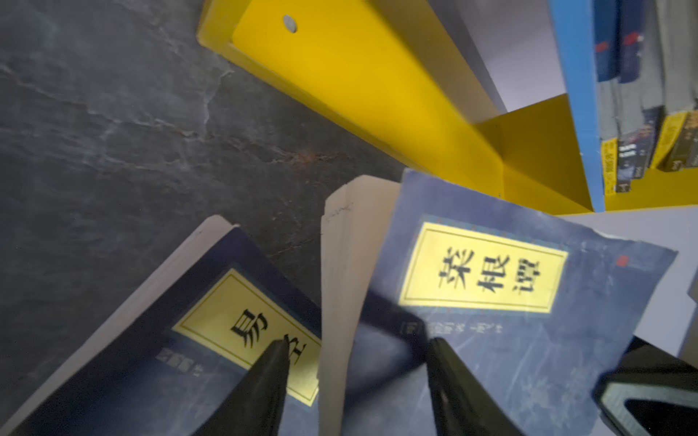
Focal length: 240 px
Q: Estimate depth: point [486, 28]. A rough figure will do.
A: 18 inches
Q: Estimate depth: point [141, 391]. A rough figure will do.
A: 4 inches
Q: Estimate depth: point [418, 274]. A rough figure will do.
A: 4 inches
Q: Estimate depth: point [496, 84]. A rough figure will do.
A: 22 inches
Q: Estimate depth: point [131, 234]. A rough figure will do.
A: 4 inches
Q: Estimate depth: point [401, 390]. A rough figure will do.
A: 4 inches
